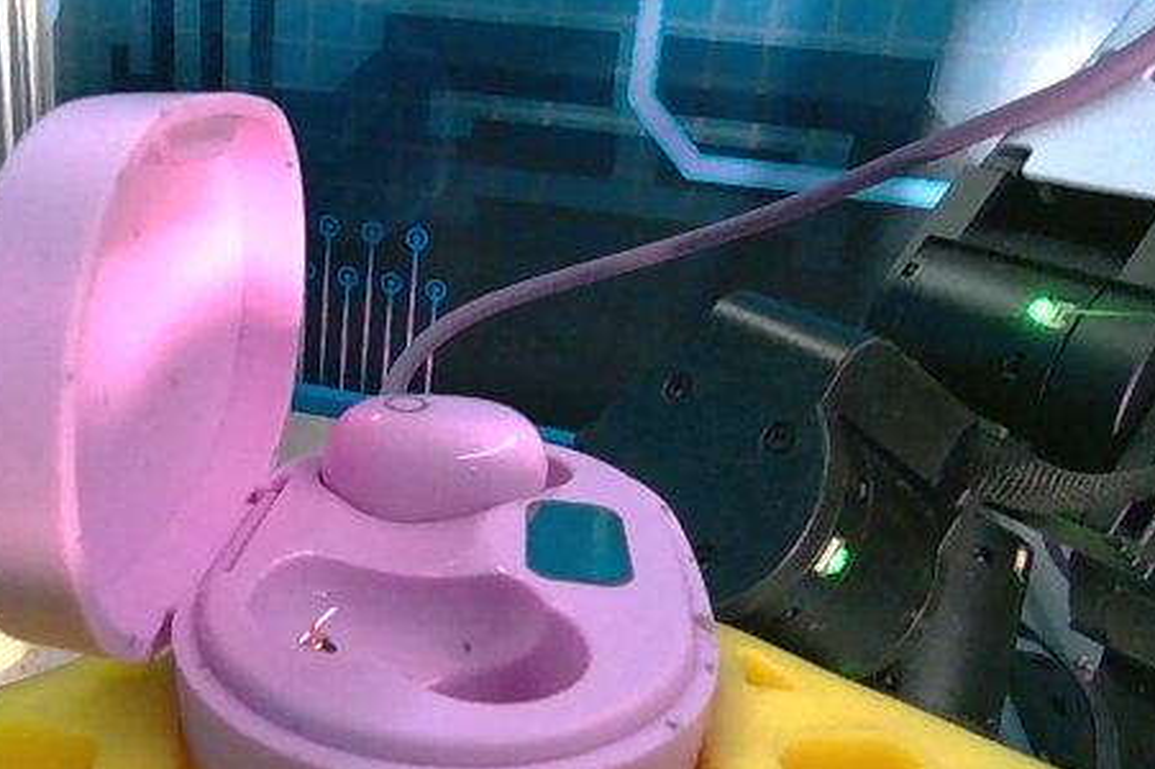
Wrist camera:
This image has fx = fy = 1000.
Looking at this photo, what's the depth of the pink earbud at pixel (408, 457)? (Unit: cm)
=> 8.7 cm
The pink earbud at pixel (408, 457) length? (Unit: cm)
=> 2.0 cm
The pink charging case at pixel (441, 631) — depth? (Unit: cm)
=> 7.4 cm
distance the pink charging case at pixel (441, 631) and the pink earbud at pixel (408, 457)
(Unit: cm)
=> 1.7 cm
